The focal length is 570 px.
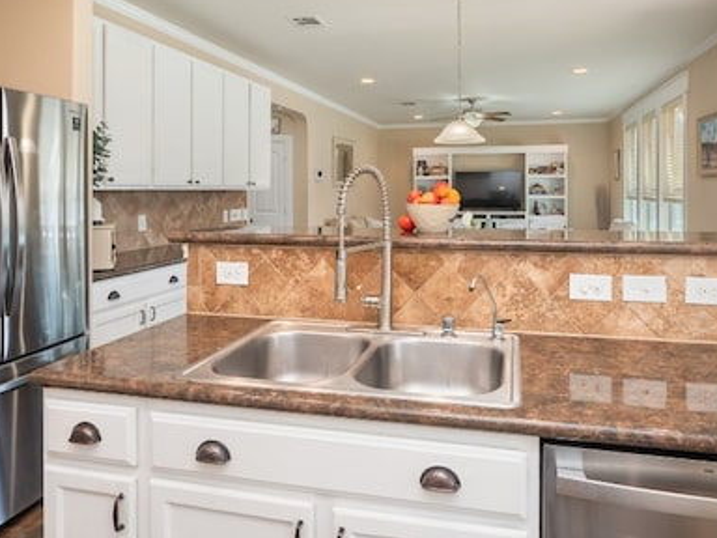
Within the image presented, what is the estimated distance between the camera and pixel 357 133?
8280 millimetres

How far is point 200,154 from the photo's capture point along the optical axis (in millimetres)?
4063

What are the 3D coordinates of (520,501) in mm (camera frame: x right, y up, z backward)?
(314, -442, -1119)

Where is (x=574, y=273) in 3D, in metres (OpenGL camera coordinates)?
(0.64, -0.01, -1.66)

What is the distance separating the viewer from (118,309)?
303 cm

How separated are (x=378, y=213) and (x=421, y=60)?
4885mm

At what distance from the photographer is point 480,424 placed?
3.68 feet

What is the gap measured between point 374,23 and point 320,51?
0.87 meters

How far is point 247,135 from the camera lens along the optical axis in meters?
4.68

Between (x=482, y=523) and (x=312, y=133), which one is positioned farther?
(x=312, y=133)

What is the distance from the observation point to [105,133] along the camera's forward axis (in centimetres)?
309

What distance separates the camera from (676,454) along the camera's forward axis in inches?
41.4

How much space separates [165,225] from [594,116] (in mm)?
6567

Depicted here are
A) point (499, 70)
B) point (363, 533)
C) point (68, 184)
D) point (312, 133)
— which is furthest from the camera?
point (312, 133)

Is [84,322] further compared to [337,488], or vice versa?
[84,322]

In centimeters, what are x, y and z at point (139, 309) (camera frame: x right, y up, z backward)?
(-116, -20, -321)

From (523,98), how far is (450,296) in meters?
5.73

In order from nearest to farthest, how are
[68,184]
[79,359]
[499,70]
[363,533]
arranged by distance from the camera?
[363,533], [79,359], [68,184], [499,70]

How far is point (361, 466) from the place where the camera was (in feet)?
3.99

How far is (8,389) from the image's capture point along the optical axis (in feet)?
7.60

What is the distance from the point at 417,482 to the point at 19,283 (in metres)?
1.79

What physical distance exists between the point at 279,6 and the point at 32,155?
6.37 ft
